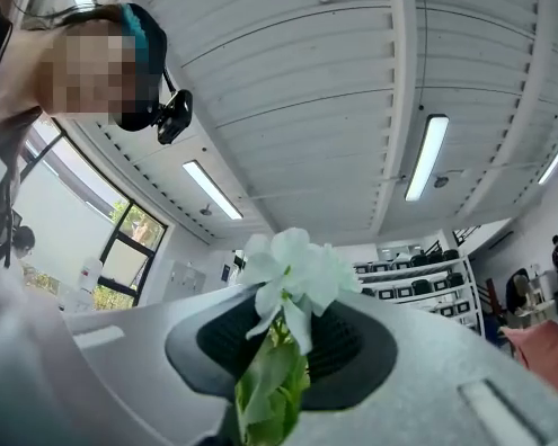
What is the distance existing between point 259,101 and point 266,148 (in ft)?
1.826

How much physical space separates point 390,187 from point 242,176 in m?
1.969

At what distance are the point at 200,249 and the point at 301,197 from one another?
2811mm

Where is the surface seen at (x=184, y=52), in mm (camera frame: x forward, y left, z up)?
(938, 868, 1464)

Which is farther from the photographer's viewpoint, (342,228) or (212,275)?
(212,275)

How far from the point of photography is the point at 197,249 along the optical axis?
3846 mm

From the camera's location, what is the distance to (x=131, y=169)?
2230mm

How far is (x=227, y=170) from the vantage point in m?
1.946

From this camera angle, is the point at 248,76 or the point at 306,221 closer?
the point at 248,76

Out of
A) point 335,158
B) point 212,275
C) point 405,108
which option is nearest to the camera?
point 405,108

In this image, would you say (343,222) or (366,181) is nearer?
(366,181)

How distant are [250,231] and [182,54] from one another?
3.261 m

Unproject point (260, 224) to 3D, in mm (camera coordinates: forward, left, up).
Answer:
(3423, 364, -38)

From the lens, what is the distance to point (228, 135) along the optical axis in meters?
1.725

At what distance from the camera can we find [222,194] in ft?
6.935

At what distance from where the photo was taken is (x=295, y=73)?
1.099 m

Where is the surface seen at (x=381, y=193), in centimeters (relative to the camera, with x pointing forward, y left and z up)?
(216.9, -146.7, 39.6)

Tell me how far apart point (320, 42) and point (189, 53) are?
44.66 inches

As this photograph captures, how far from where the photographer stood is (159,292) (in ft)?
8.145

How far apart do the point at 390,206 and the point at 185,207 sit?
12.524 ft

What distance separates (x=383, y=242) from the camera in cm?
299.6

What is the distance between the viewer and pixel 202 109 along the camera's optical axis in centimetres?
141.4

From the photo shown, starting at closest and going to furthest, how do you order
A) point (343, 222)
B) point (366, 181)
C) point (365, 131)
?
point (365, 131) → point (366, 181) → point (343, 222)
